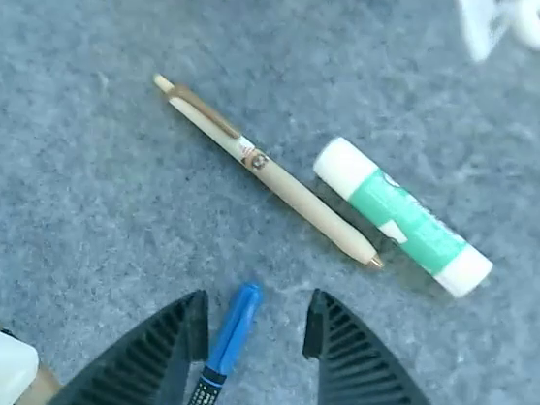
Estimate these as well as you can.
### What's the actual width across the green glue stick at (x=439, y=250), in inches? Return JSON.
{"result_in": 0.7}

### How far does the beige pen at (x=280, y=182) sit from the green glue stick at (x=439, y=250), in inches? Return JSON.
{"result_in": 2.8}

### In the real world, how long is the green glue stick at (x=439, y=250), in inches? Return JSON.
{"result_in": 3.2}

